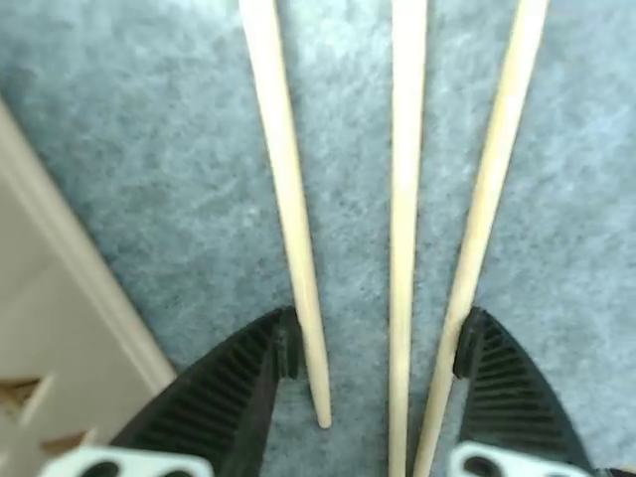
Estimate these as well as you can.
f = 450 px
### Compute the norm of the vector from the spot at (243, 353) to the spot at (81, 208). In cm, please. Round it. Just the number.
5

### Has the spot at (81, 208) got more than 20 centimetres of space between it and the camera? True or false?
False.

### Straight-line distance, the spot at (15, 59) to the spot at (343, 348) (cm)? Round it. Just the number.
10

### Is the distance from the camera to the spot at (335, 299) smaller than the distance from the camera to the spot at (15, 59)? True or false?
False.

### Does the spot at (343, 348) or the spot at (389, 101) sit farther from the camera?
spot at (343, 348)

